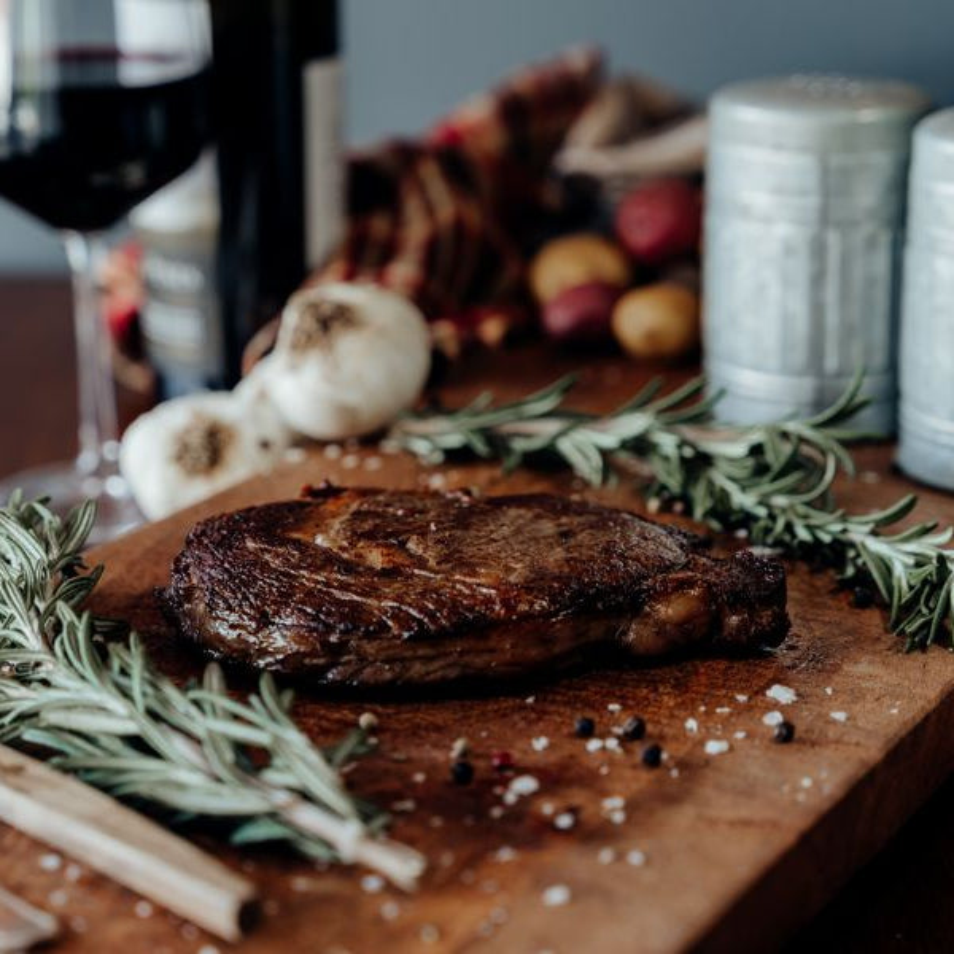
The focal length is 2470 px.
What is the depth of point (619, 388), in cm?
106.8
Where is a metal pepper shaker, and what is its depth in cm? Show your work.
Pixel: (805, 244)
Edge pixels: (792, 412), (818, 78)
Span in pixels = sqrt((818 - 792)**2 + (412 - 78)**2) = 335 px
Actual span ~ 13.3 cm
Depth = focal length * actual span / span in pixels = 2470 * 13.3 / 335 = 98.1 cm
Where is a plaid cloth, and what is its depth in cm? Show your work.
Pixel: (465, 202)
Edge pixels: (401, 291), (576, 50)
Span in pixels = sqrt((576 - 401)**2 + (291 - 50)**2) = 298 px
Actual span ~ 14.6 cm
Depth = focal length * actual span / span in pixels = 2470 * 14.6 / 298 = 121.0 cm
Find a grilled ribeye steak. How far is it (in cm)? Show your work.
Pixel: (457, 587)
Edge pixels: (170, 587), (781, 592)
Span in pixels = sqrt((781 - 170)**2 + (592 - 587)**2) = 611 px
Actual span ~ 19.9 cm
Depth = focal length * actual span / span in pixels = 2470 * 19.9 / 611 = 80.4 cm
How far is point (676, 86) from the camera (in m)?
1.306
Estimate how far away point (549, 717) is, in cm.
78.9
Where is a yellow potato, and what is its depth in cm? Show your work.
Pixel: (576, 264)
Edge pixels: (530, 274), (625, 256)
Span in pixels = sqrt((625 - 530)**2 + (274 - 256)**2) = 97 px
Actual span ~ 4.5 cm
Depth = focal length * actual span / span in pixels = 2470 * 4.5 / 97 = 114.6 cm
